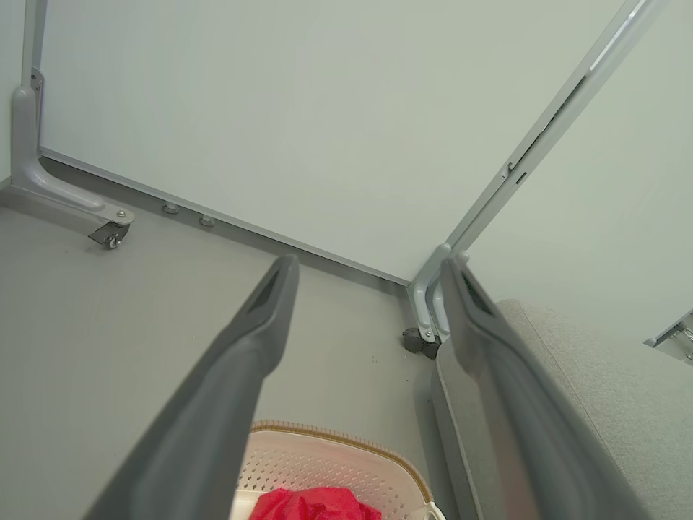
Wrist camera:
pixel x=617, y=192 camera range:
35.2 inches
3D distance between pixel x=504, y=146 and pixel x=370, y=326:
21.5 inches
deeper object, pixel x=57, y=389 vs pixel x=299, y=222:
Pixel x=299, y=222
pixel x=504, y=146 depth:
31.8 inches
more distant of pixel x=370, y=326 / pixel x=171, y=84:
Pixel x=370, y=326
depth of pixel x=332, y=55:
26.4 inches
